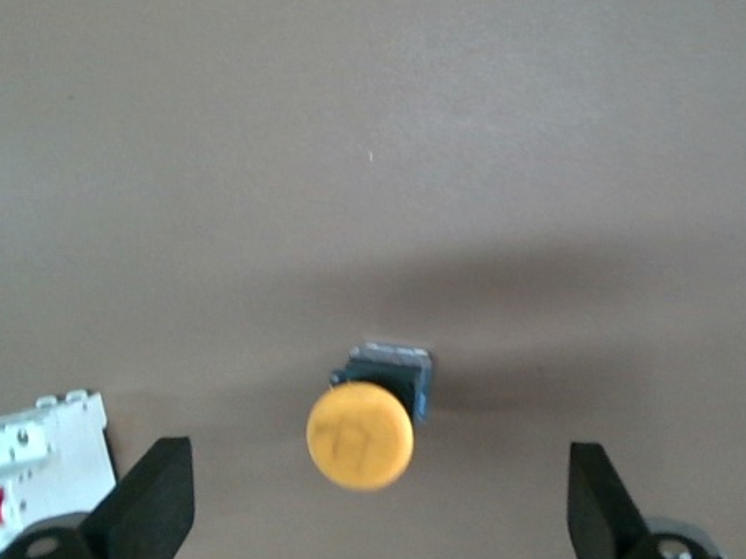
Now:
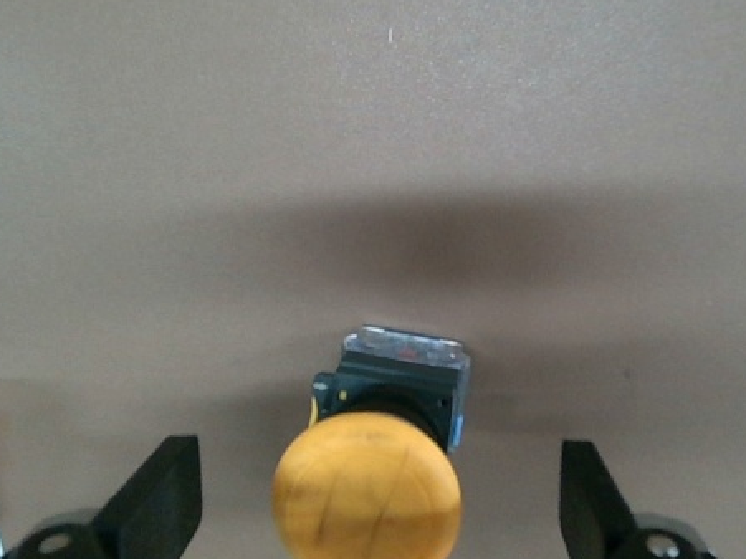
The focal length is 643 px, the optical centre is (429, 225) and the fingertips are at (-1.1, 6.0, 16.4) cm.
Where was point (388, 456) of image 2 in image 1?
[370, 406]
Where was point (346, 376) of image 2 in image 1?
[350, 371]
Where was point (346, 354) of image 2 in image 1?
[351, 359]
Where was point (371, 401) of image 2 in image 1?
[363, 380]
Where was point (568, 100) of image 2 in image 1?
[486, 191]
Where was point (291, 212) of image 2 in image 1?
[314, 271]
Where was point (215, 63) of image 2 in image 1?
[261, 179]
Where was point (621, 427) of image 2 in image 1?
[537, 404]
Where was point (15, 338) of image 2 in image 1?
[137, 363]
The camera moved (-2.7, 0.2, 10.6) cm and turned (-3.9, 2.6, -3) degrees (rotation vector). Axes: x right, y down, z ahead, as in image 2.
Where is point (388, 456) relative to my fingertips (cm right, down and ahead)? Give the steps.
In image 1: (370, 406)
Lens distortion: small
With the camera's turn undone = (370, 406) rotated by (3.9, -2.6, 3) degrees = (333, 356)
Shift in y = 356 - 456 = -100 px
Pixels from centre = 356 - 225 = 131 px
Depth = (focal length * move down - pixels from centre * move ahead) / shift = (643 * 0.2 - 131 * 10.6) / (-100) = (128.6 - 1388.6) / (-100) = -1260 / (-100) = 12.6 cm
Right of the camera = (x - centre x) * depth / focal length = (388 - 429) * 12.6 / 643 = -0.8 cm
Down from the camera = (y - centre y) * depth / focal length = (456 - 225) * 12.6 / 643 = 4.5 cm
From the fingertips = (right, down, depth) - fingertips = (-0.8, 4.5, 12.6) - (-1.1, 6.0, 16.4) = (0.3, -1.5, -3.8) cm
Between the fingers? no
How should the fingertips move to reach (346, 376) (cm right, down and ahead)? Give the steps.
In image 1: (350, 371)
Lens distortion: small
With the camera's turn undone = (350, 371) rotated by (3.9, -2.6, 3) degrees = (315, 321)
Shift in y = 321 - 376 = -55 px
Pixels from centre = 321 - 225 = 96 px
Depth = (focal length * move down - pixels from centre * move ahead) / shift = (643 * 0.2 - 96 * 10.6) / (-55) = (128.6 - 1017.6) / (-55) = -889 / (-55) = 16.2 cm
Right of the camera = (x - centre x) * depth / focal length = (346 - 429) * 16.2 / 643 = -2.1 cm
Down from the camera = (y - centre y) * depth / focal length = (376 - 225) * 16.2 / 643 = 3.8 cm
From the fingertips = (right, down, depth) - fingertips = (-2.1, 3.8, 16.2) - (-1.1, 6.0, 16.4) = (-1.0, -2.2, -0.2) cm
Between the fingers? no
